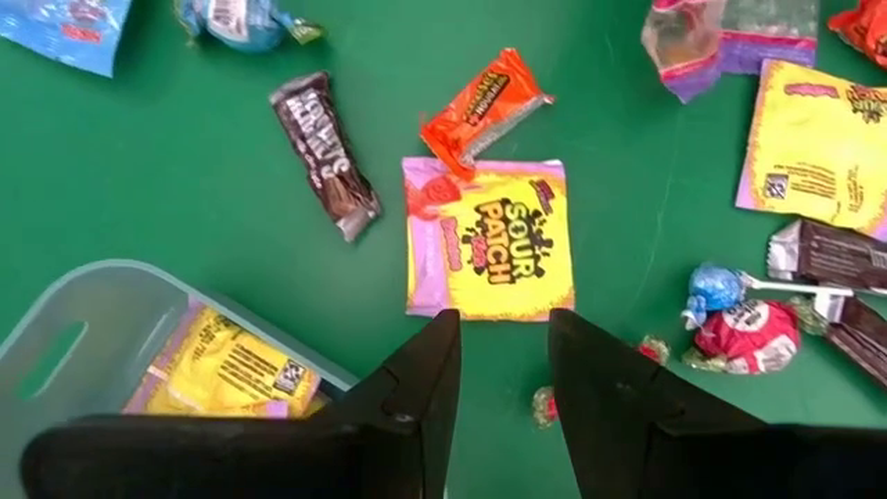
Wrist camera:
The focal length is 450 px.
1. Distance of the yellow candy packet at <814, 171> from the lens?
Roughly 22.1 centimetres from the viewpoint.
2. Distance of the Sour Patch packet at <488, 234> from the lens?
Roughly 20.8 centimetres from the viewpoint.
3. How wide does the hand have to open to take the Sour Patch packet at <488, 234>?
It measures about 7.5 centimetres.
